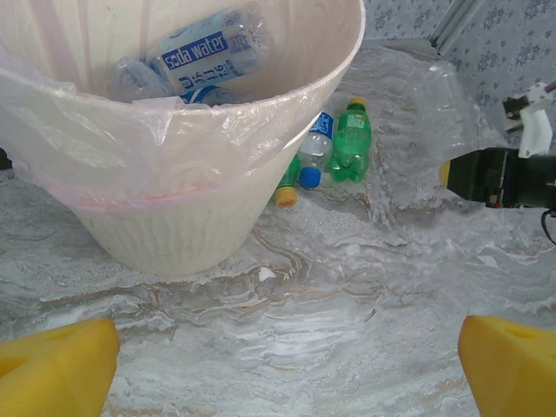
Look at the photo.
> Holding the blue label at pixel (213, 43) still, which way must the gripper be shifted, left or right as the camera sees it, to end up at the blue label at pixel (213, 43)?
left
> In the camera image, which way does the gripper travel when it goes straight from the blue cap at pixel (309, 175) over to the blue label at pixel (213, 43): left or right?
left
> Suppose a depth sensor read the blue label at pixel (213, 43) as exactly as far away as the blue cap at pixel (309, 175), and the reading for the blue cap at pixel (309, 175) was accurate. Was the reading for the blue label at pixel (213, 43) too high or too low?
too high
> Adding atmospheric haze in post, where far objects fade toward gray, which of the green bottle at pixel (284, 195) or the blue label at pixel (213, 43) would keep more of its original color?
the blue label
